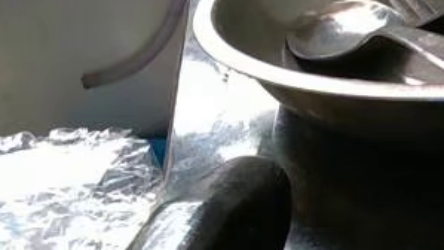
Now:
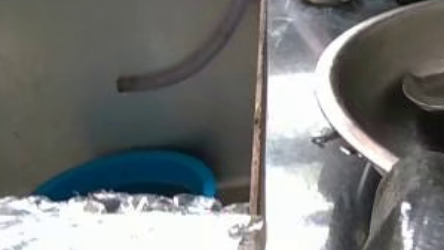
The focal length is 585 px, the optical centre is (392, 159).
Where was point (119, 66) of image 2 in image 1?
[84, 64]
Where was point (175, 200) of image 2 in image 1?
[57, 135]
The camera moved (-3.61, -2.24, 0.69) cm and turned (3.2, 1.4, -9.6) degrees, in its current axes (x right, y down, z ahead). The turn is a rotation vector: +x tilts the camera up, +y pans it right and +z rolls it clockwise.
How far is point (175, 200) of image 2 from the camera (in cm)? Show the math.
Same point in image 1: (57, 135)
Lens distortion: small
Corrected for the turn = (57, 135) rotated by (-3.2, -1.4, 9.6) degrees = (45, 110)
Parallax in x = 45 − 175 = -130 px
Pixels from centre = 45 − 392 = -347 px
Depth = (focal length × move right − pixels from centre × move ahead) / parallax = (585 × (-3.61) − (-347) × 0.69) / (-130) = (-2111.85 − (-239.43)) / (-130) = -1872.42 / (-130) = 14.4 cm
